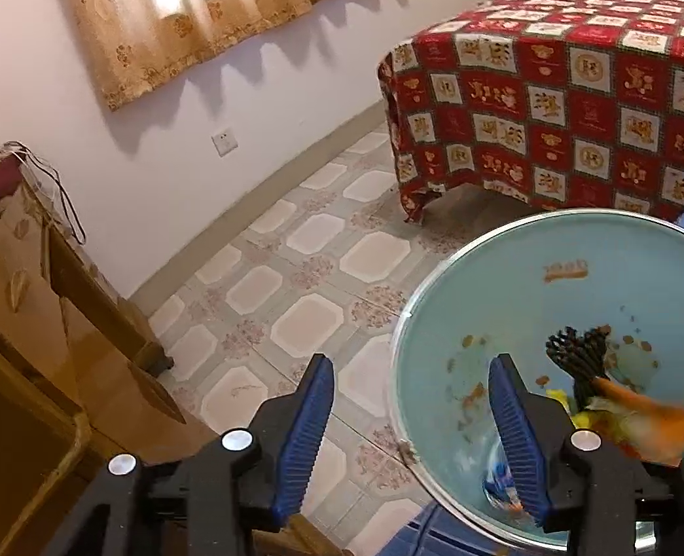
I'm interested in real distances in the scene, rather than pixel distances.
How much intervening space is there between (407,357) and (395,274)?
0.921 m

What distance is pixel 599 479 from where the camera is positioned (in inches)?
2.21

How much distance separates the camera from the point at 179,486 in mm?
72

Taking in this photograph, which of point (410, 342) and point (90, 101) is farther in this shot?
point (90, 101)

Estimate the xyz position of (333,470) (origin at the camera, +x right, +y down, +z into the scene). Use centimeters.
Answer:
(-3.0, 40.6, 79.0)

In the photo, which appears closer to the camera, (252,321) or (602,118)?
(602,118)

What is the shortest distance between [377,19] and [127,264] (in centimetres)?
157.1

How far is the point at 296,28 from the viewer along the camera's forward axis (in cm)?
145.7

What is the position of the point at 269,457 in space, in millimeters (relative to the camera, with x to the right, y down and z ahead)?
(-16, 37, 78)

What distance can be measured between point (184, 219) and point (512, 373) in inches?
60.94

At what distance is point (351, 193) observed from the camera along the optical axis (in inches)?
59.96

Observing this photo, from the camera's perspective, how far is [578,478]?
0.201 feet

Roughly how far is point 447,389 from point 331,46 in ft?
5.695

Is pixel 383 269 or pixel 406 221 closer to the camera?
pixel 383 269

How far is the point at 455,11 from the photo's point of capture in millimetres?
1984

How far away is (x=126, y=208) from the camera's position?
130.0cm

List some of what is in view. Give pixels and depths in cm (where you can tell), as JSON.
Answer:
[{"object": "patterned tile floor", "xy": [305, 253], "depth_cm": 136.1}, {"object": "orange wrapper", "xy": [659, 412]}]

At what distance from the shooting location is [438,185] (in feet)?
3.321
